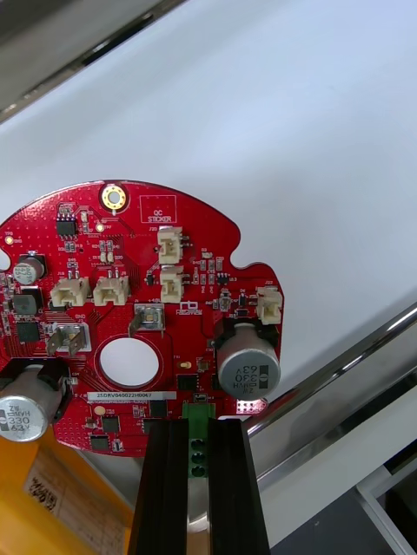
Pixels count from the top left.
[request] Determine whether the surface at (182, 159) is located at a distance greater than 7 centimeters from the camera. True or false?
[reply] True
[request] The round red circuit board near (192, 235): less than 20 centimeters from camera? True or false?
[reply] True
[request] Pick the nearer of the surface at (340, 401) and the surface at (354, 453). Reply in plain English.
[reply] That's the surface at (340, 401).
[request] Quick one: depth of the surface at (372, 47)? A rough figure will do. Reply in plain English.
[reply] 18 centimeters or so.
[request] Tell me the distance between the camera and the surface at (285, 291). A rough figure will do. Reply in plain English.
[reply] Close to 20 centimeters.
